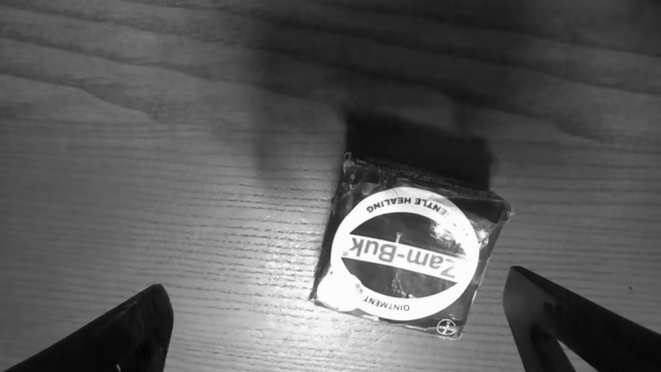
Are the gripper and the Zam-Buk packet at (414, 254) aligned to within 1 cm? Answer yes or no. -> no
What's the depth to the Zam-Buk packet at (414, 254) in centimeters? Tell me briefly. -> Around 12.5 cm.
